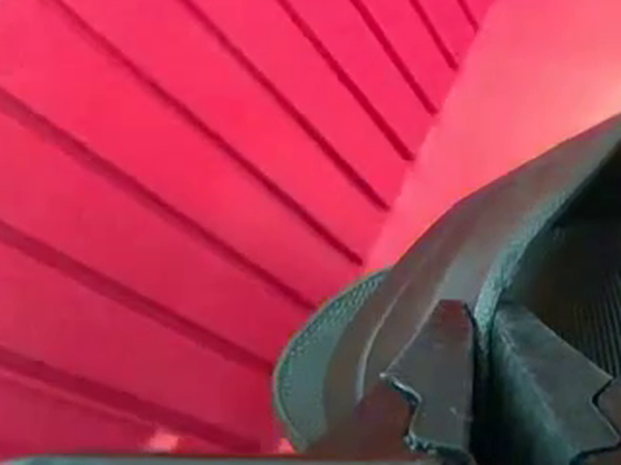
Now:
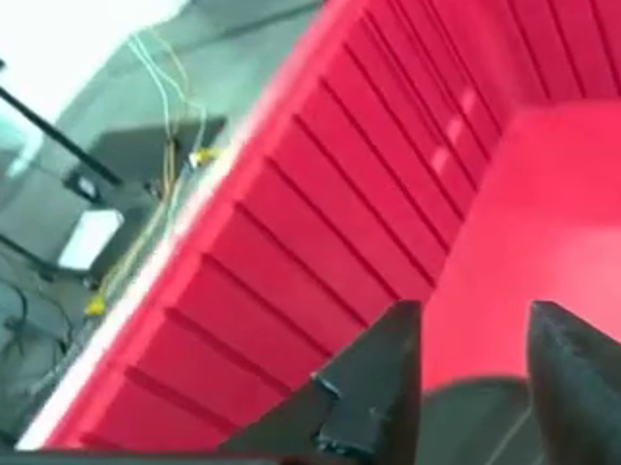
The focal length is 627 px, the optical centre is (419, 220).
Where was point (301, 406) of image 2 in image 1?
on the gripper
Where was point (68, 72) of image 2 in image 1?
out of view
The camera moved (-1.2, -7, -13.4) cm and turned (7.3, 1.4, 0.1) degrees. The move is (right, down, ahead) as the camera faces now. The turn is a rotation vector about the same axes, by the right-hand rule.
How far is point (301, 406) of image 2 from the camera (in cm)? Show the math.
Same point in image 1: it moves with the camera, so can't triangulate
Depth ≈ 6.7 cm
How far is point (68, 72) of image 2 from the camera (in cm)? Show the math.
Same point in image 1: out of view, so can't triangulate
Depth ≈ 404.5 cm
